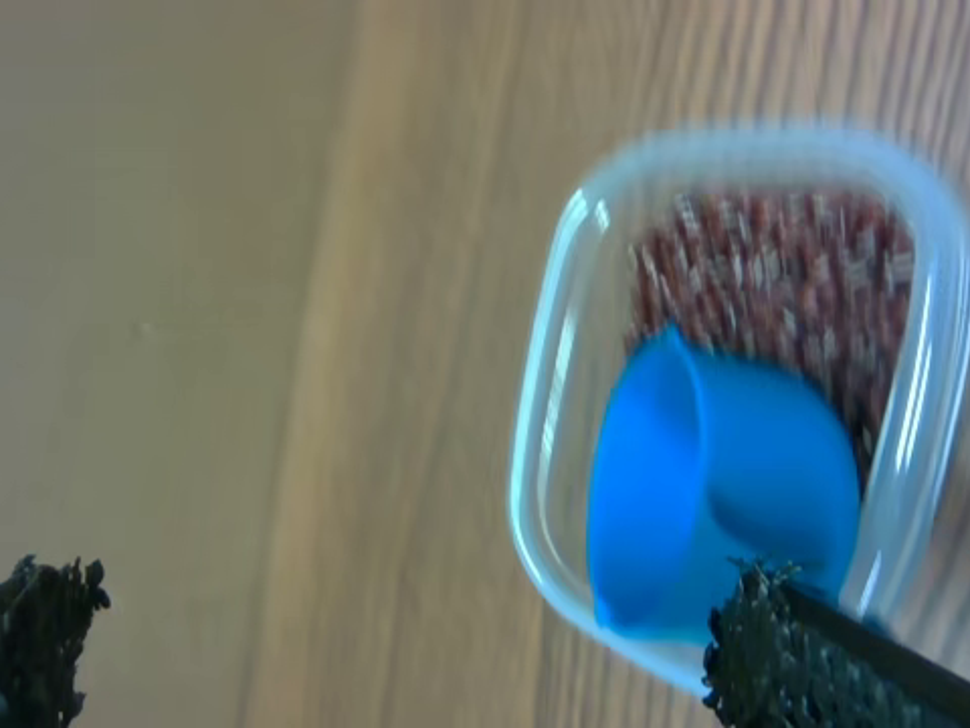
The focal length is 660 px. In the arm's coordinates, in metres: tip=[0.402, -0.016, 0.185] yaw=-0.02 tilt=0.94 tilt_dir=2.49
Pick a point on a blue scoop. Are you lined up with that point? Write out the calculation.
Blue scoop: pixel (724, 472)
Where the gripper would land, going straight down: (716, 523)
Error right in the image ~ 0.002 m
Error up in the image ~ 0.013 m
Image right, in the arm's axes = (cos(yaw), sin(yaw)) = (cos(-0.02), sin(-0.02)) = (1.000, -0.020)
Image up, in the arm's axes = (-sin(yaw), cos(yaw)) = (0.020, 1.000)
Move = error right * image right + error up * image up = 0.002 * (1.000, -0.020) + 0.013 * (0.020, 1.000) = (0.002, 0.013) m
New position = tip + move = (0.402, -0.016) + (0.002, 0.013) = (0.404, -0.003) m
Length of the move = sqrt(0.002**2 + 0.013**2) = 0.013 m
Lined up (within 0.02 m)? 0.013 < 0.02, so yes
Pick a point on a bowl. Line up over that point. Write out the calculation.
Bowl: pixel (680, 162)
Where the gripper would land, going straight down: (716, 523)
Error right in the image ~ -0.020 m
Error up in the image ~ 0.105 m
Image right, in the arm's axes = (cos(yaw), sin(yaw)) = (cos(-0.02), sin(-0.02)) = (1.000, -0.020)
Image up, in the arm's axes = (-sin(yaw), cos(yaw)) = (0.020, 1.000)
Move = error right * image right + error up * image up = -0.020 * (1.000, -0.020) + 0.105 * (0.020, 1.000) = (-0.018, 0.105) m
New position = tip + move = (0.402, -0.016) + (-0.018, 0.105) = (0.384, 0.089) m
Length of the move = sqrt((-0.018)**2 + 0.105**2) = 0.107 m
Lined up to begin with (within 0.02 m)? 0.107 >= 0.02, so no
